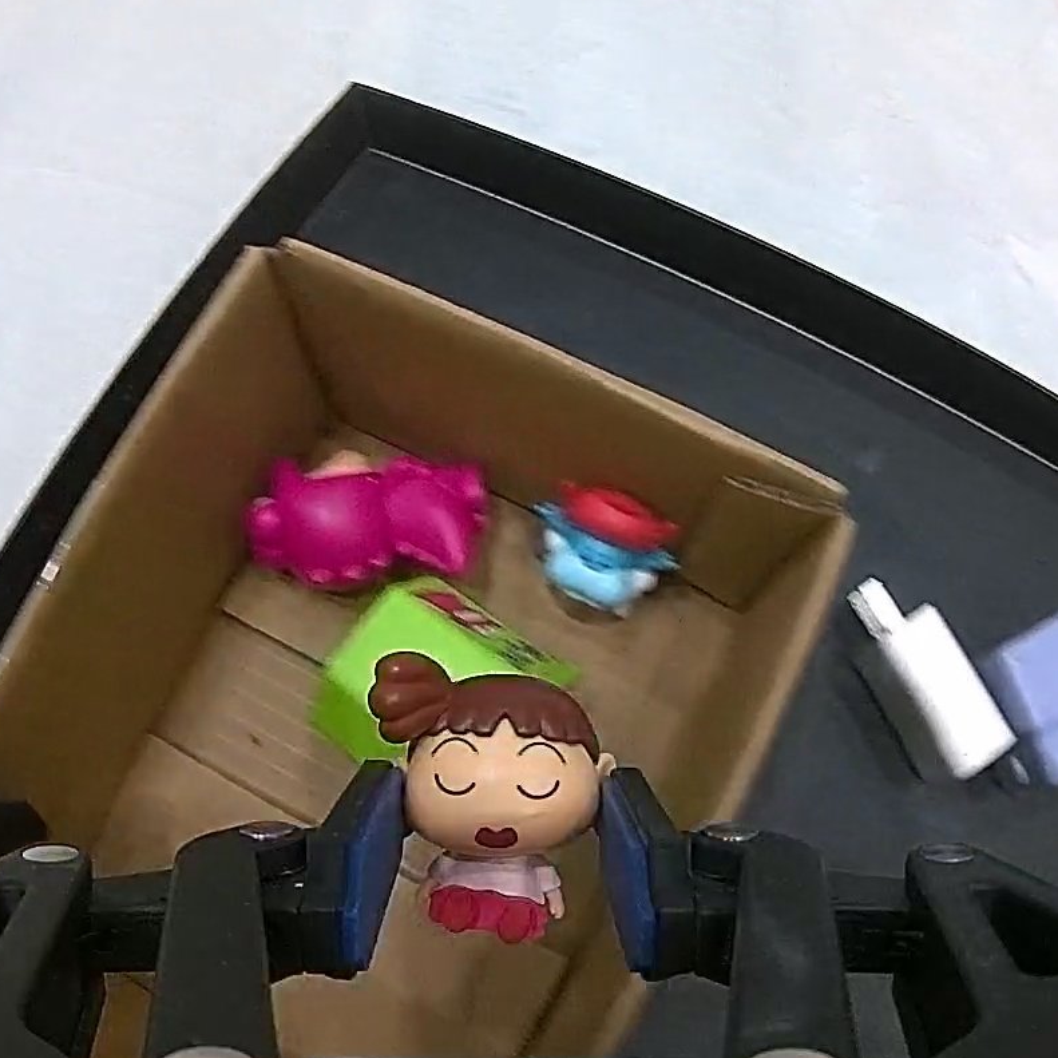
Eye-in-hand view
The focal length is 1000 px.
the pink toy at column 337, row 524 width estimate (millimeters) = 34
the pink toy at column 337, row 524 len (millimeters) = 68
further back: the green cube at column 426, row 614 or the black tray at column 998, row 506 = black tray
